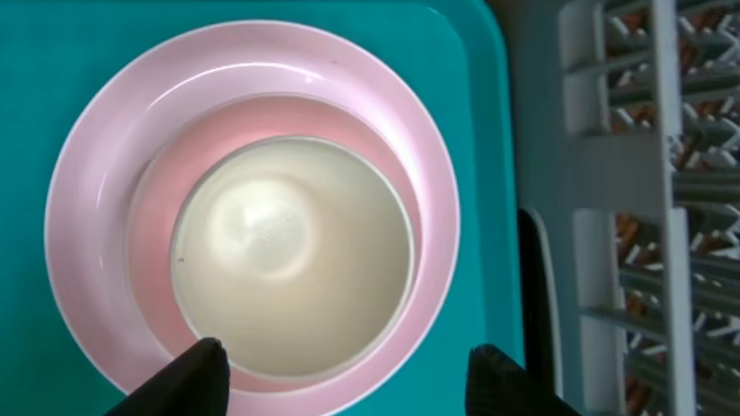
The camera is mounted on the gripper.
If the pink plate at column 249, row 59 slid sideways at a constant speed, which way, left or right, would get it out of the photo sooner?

Left.

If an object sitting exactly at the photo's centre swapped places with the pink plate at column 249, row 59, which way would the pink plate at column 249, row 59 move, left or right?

Right.

